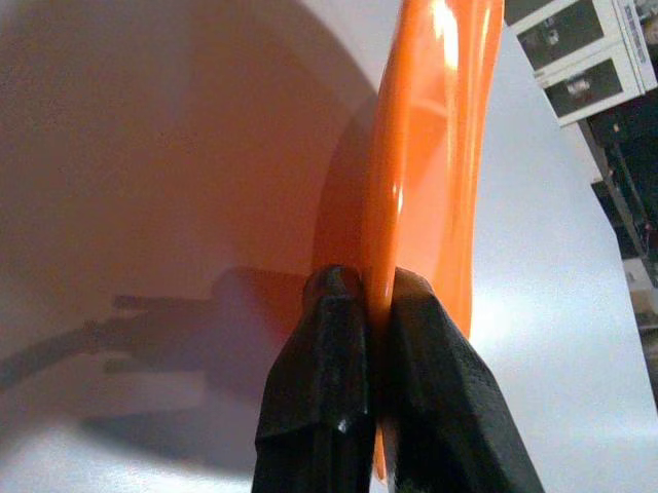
- depth from camera for pixel (96, 199)
- 10.3 centimetres
- How far does the camera sit from pixel (195, 351)?
- 11.2 centimetres
- please estimate depth for pixel (128, 73)
- 11.9 centimetres
